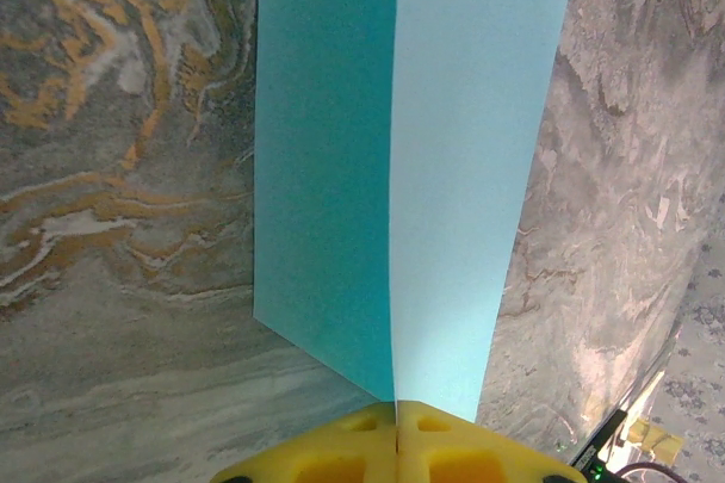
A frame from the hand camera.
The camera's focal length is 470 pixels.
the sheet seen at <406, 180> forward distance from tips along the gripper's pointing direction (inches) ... 0.3
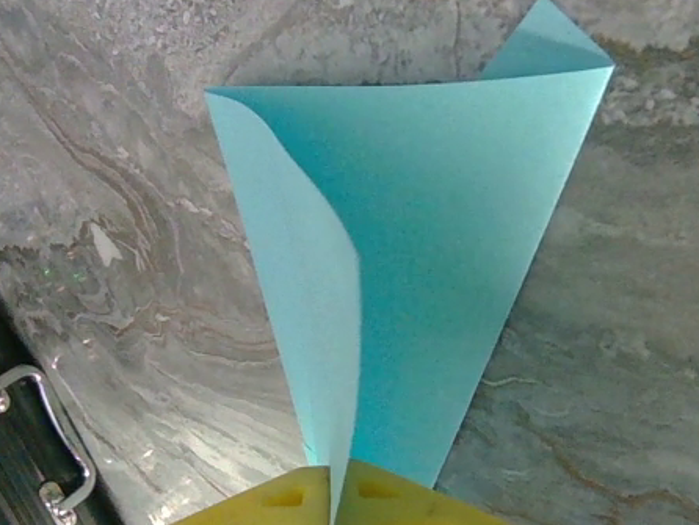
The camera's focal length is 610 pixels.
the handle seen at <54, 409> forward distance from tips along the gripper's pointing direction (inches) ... 10.7
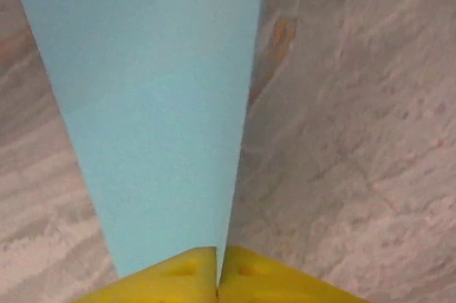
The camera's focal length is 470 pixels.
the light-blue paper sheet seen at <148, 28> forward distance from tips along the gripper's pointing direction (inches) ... 1.7
